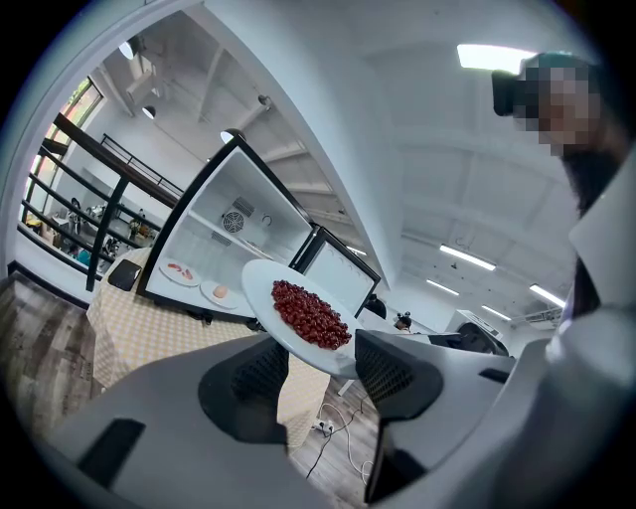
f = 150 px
Say the depth of the spot at (x=356, y=226).
Answer: Around 259 cm
what is distance between the spot at (x=195, y=209) and the spot at (x=286, y=176)
Answer: Around 474 cm
Report the point-to-point distance between the spot at (x=356, y=226) and the spot at (x=346, y=174).
Answer: Around 105 cm
How far would I have to move to get from the spot at (x=412, y=311) to the spot at (x=302, y=129) in a straight line?
Answer: Around 579 cm
Along the optical axis, what's the offset from the spot at (x=195, y=209) to the spot at (x=412, y=311)?
Answer: Around 418 cm
quick check: the spot at (x=302, y=129) or the spot at (x=346, y=174) closer to cam?
Answer: The spot at (x=302, y=129)
Can you tell if the spot at (x=338, y=161) is closer to the camera than the spot at (x=286, y=176)?
Answer: Yes
